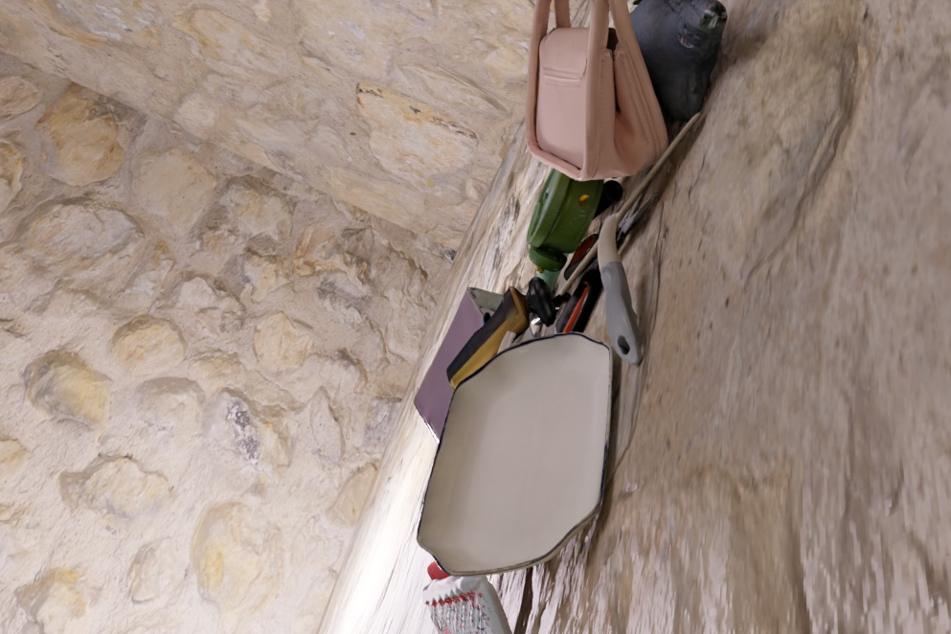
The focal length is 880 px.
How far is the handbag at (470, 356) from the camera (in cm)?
116.9
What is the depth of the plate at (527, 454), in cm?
73.6
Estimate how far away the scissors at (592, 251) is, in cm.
96.1
